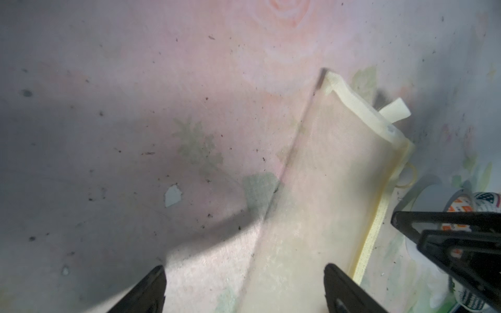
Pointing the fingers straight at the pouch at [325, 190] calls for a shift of 6.7 cm to the right and 0.5 cm up.
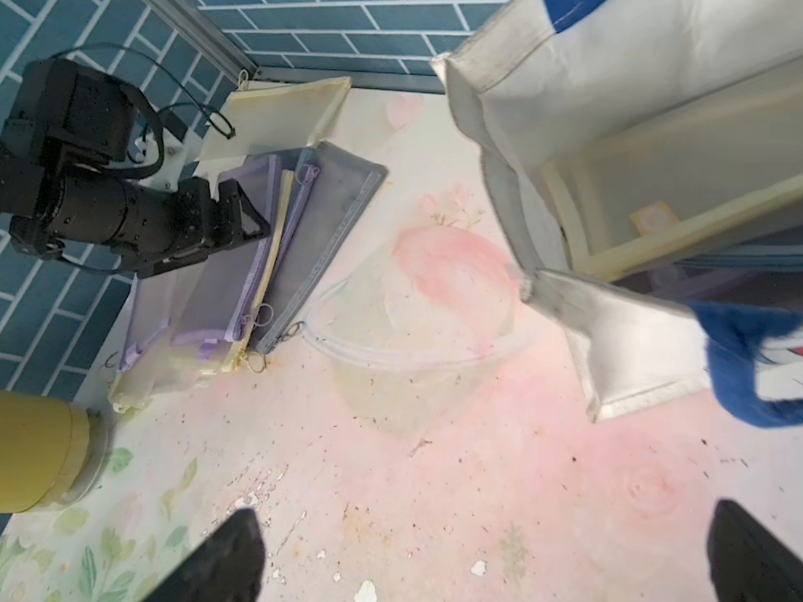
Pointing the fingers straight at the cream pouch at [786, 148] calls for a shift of 17.7 cm to the right and 0.9 cm up.
